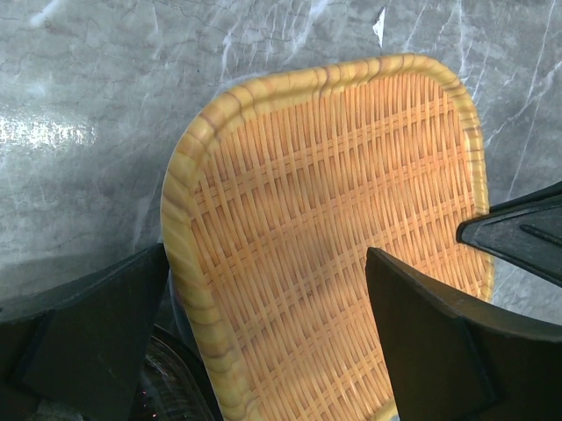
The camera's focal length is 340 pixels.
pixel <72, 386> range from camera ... 8.2 cm.
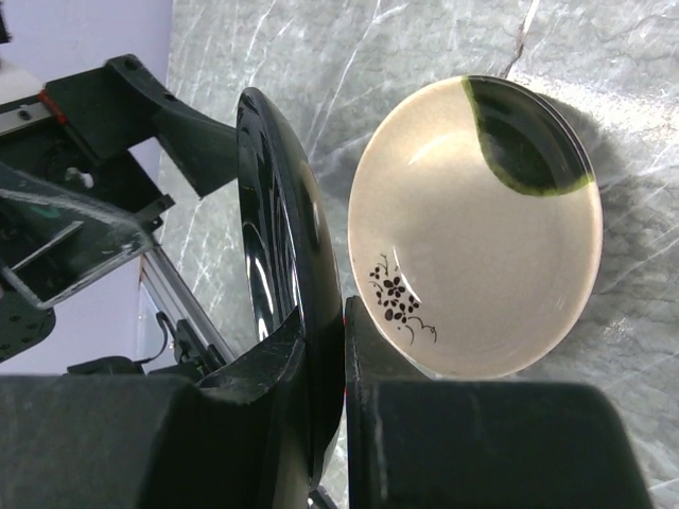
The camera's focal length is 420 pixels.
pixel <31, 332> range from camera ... 30.9 cm.
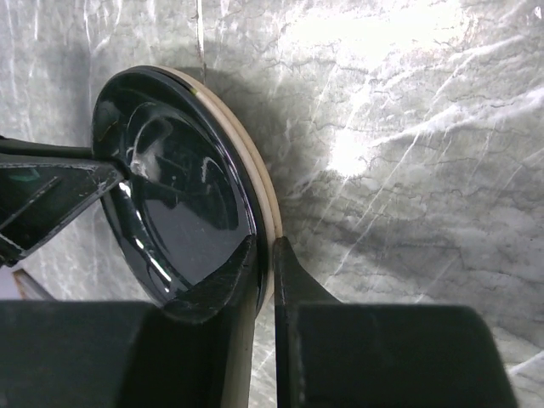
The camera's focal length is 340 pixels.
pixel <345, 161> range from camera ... 13.9 cm.
